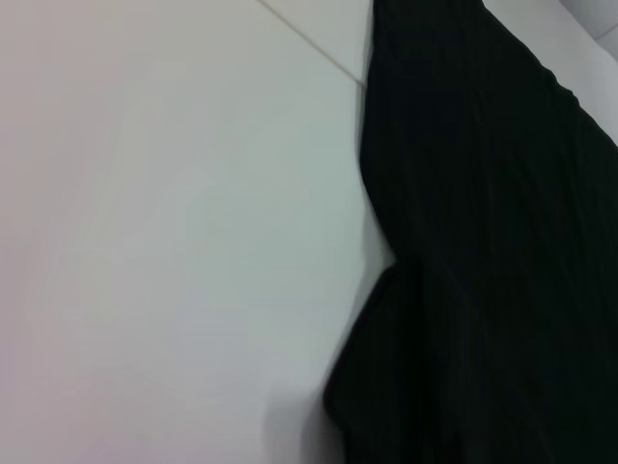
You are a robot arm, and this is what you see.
**Question:** What is the depth value of the spot at pixel (182, 303)?
**Answer:** 7.7 in

**Question:** Tell me how far into the scene the spot at pixel (107, 196) sits, measured from the camera.
**Answer:** 7.7 in

**Question:** the depth at the spot at pixel (103, 175)?
**Answer:** 7.8 in

**Question:** From where the camera stands, is the spot at pixel (76, 301) or the spot at pixel (575, 376) closer?
**Answer:** the spot at pixel (76, 301)

**Question:** Who is nearer to the camera, the spot at pixel (23, 206) or the spot at pixel (485, 131)?
**Answer:** the spot at pixel (23, 206)

**Question:** If you measured straight from the spot at pixel (103, 175) to the spot at pixel (182, 303) with a ruler, what would you get?
**Answer:** 2.0 in

